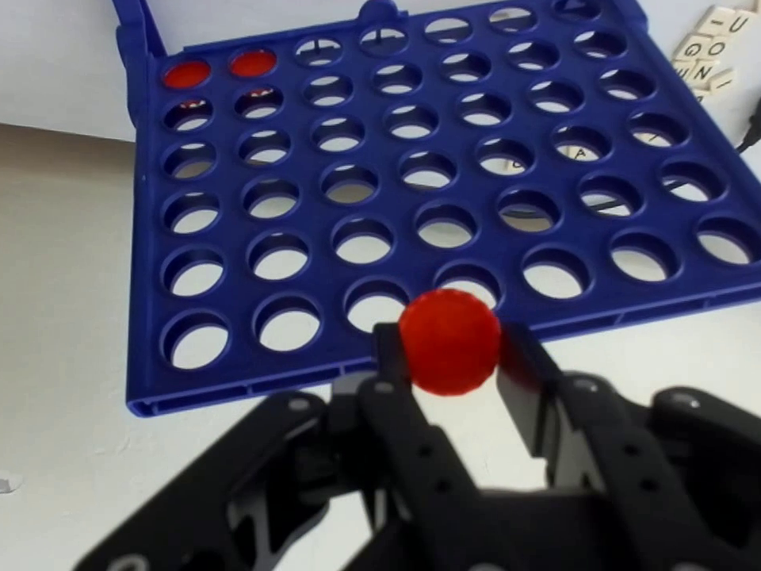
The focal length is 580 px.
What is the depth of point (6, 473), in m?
0.32
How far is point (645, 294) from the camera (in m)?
0.21
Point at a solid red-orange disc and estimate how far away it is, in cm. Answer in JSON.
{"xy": [450, 342], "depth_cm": 16.0}
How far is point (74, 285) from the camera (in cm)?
38.9
